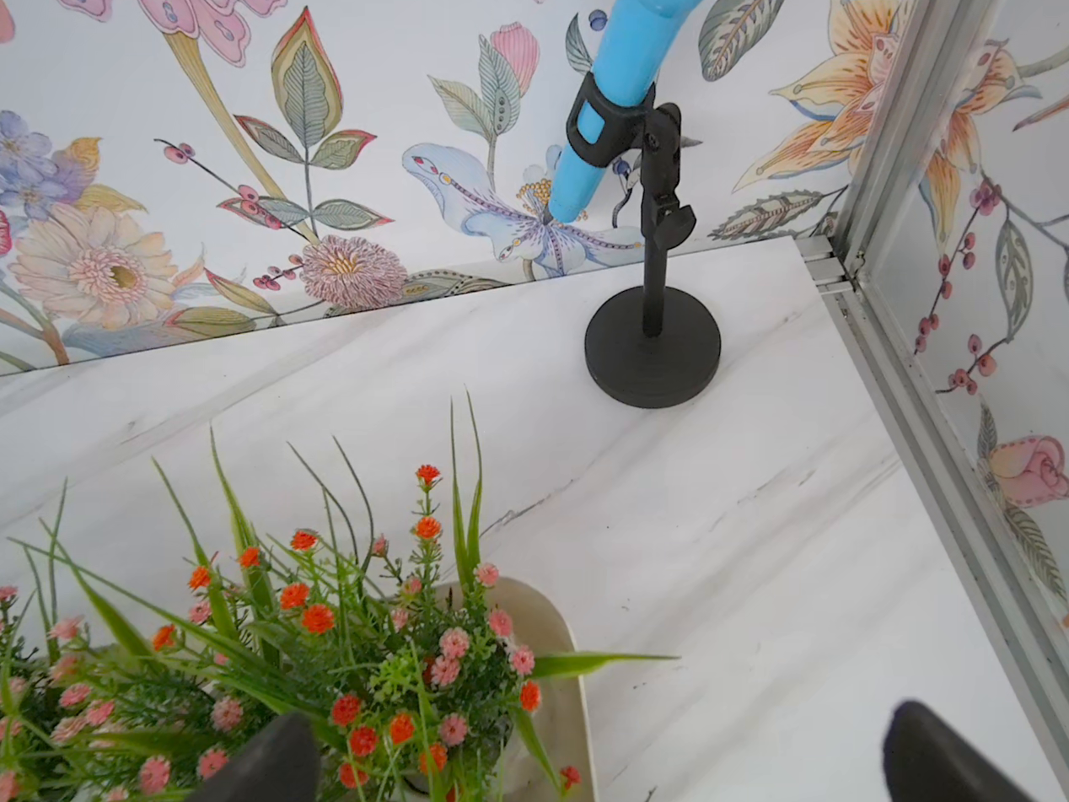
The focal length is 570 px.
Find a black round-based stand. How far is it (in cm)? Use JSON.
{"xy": [658, 370], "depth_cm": 44.4}
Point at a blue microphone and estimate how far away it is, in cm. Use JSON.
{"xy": [652, 15], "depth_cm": 26.4}
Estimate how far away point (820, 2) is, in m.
0.387
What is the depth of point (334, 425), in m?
0.459
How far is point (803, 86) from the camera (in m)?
0.432
